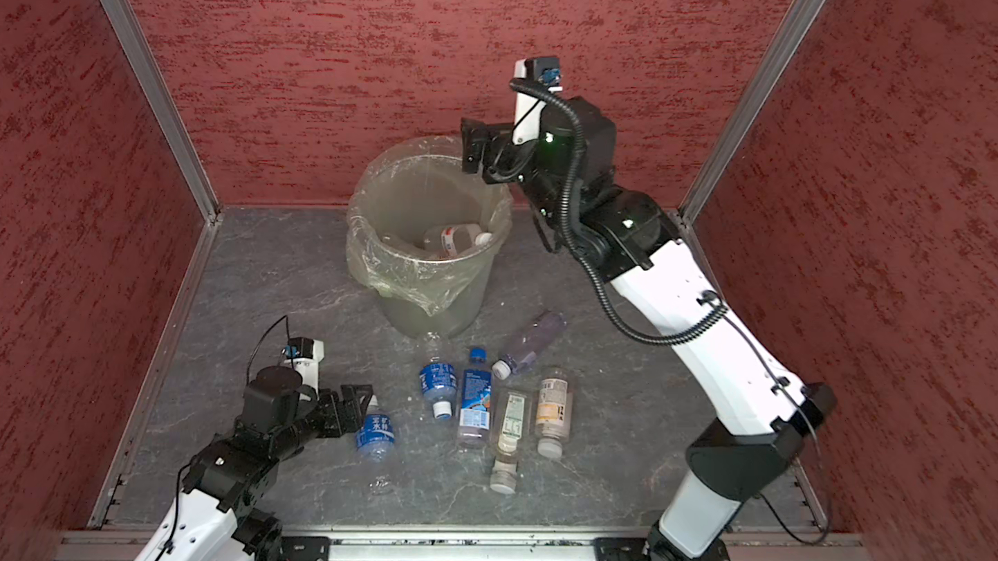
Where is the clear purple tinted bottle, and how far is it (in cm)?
(550, 326), 101.5 cm
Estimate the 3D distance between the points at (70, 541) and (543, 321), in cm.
88.1
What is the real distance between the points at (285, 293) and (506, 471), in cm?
58.1
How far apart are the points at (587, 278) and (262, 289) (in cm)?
80.7
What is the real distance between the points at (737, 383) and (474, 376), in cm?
49.8
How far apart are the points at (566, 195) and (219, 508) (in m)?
0.486
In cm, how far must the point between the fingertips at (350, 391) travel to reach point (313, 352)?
11.6
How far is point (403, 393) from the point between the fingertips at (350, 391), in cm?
14.9
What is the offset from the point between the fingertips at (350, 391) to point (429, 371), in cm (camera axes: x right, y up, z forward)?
13.0, 1.2, 8.4
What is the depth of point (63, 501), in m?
0.791
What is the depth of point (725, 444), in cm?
46.7
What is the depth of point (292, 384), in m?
0.628
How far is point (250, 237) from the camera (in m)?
1.191
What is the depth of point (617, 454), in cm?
88.0
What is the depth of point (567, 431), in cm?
86.2
